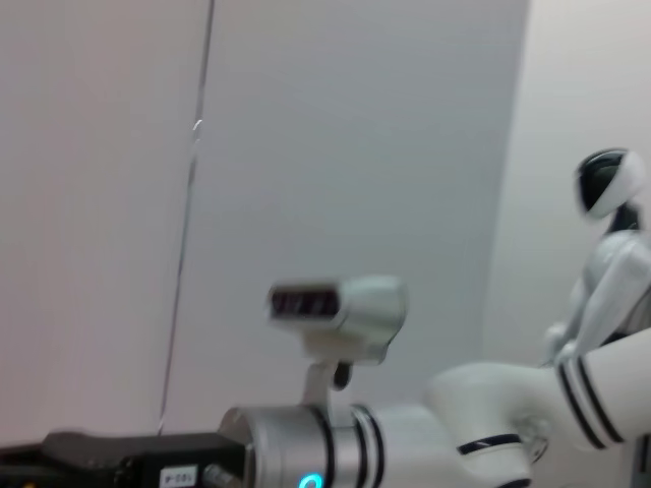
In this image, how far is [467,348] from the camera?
0.77 meters

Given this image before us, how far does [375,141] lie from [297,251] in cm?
17.4

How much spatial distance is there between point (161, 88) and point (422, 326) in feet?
1.44

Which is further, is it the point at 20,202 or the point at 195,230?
the point at 195,230

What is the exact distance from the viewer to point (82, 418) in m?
0.68

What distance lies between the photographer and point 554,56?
7.393ft

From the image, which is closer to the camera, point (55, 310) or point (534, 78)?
point (55, 310)

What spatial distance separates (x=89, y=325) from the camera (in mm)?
675

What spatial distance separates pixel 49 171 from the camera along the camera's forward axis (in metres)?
0.59

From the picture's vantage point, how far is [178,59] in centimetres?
80.1

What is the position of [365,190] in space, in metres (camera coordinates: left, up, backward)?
(-0.060, 0.072, -0.792)

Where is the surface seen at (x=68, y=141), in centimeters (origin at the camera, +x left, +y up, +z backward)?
(24.5, 10.3, -61.3)

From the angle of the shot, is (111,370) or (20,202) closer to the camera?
(20,202)

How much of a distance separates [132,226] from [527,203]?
1.86 m

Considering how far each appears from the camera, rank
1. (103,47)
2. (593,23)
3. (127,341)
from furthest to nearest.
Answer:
(593,23)
(127,341)
(103,47)

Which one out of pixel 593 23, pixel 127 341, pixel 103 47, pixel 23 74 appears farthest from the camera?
pixel 593 23

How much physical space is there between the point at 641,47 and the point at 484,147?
182.3 centimetres

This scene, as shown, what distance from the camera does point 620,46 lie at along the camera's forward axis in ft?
7.30

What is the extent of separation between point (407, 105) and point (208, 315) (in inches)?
14.86

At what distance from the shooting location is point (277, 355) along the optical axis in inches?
31.92

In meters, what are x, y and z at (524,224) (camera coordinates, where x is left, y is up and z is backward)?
(-0.760, 0.083, -2.306)

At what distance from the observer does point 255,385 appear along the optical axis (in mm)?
815

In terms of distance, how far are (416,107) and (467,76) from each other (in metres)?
0.07
